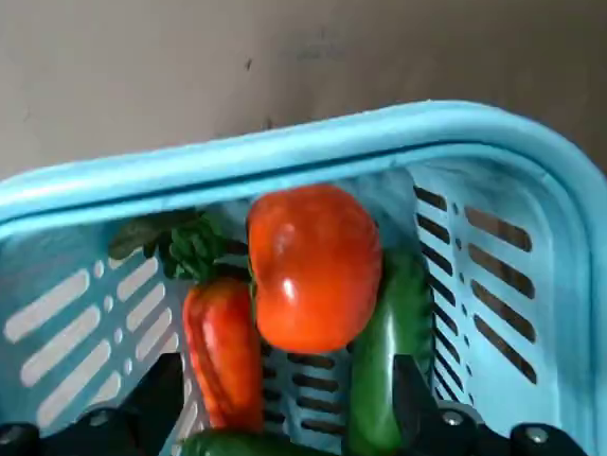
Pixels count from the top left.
Input: Check the photo: how much farther is point column 115, row 253 than the basket at column 289, row 151? (Unit: mm) Leave out the unit.
Output: 100
Input: Given the tomato at column 314, row 270 and the red pepper at column 224, row 349, return the one farther from the camera.
Output: red pepper
Input: How far is point column 314, row 134 from where the picture was taken? (Unit: mm) Leave out the unit.
Output: 98
